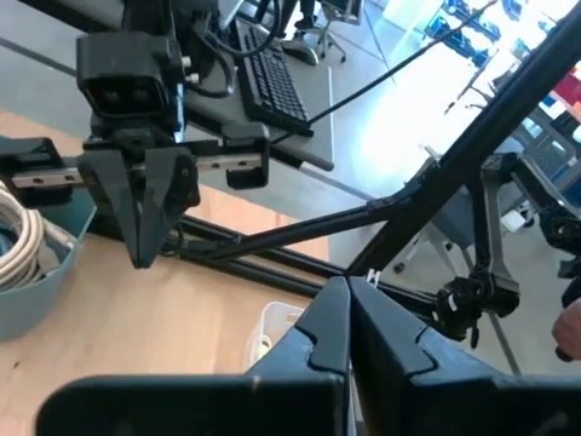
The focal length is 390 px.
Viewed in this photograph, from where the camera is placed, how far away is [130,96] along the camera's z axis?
257 millimetres

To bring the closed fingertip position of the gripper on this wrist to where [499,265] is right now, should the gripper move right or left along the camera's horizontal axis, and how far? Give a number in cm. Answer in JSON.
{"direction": "right", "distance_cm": 34.2}

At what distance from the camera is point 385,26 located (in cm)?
490.1

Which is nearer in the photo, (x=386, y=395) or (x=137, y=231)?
(x=386, y=395)

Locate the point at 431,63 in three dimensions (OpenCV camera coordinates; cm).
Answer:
(169.8, -185.6, 463.5)

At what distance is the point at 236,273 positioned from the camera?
60.0cm

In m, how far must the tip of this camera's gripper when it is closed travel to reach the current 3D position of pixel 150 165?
0.20

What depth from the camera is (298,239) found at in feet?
1.82

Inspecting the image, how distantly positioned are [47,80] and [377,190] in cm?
203.7

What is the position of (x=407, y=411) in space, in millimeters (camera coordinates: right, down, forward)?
(18, 30, 59)

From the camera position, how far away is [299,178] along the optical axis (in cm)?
239.5

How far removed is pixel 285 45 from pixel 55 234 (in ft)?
3.14

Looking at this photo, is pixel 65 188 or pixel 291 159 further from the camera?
pixel 291 159

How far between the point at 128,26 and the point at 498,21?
16.856 ft

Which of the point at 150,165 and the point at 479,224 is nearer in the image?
the point at 150,165

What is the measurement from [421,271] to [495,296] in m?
1.71

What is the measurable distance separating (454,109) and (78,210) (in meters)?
4.67

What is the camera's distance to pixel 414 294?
2.426ft

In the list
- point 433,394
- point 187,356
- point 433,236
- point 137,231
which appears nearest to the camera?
point 433,394

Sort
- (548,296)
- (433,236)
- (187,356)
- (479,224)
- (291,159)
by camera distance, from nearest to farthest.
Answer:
(187,356) < (479,224) < (291,159) < (433,236) < (548,296)

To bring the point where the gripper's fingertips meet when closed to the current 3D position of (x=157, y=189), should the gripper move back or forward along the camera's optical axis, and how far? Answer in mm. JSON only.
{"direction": "forward", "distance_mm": 150}

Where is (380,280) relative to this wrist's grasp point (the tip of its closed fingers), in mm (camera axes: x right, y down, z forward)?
(151, 94, 602)

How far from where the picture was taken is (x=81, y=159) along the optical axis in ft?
0.85

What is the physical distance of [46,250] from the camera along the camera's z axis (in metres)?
0.41

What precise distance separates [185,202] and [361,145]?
9.727 feet

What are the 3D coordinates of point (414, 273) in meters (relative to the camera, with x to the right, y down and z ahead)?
(0.720, 0.319, 2.234)

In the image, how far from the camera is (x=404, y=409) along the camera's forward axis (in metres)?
0.06
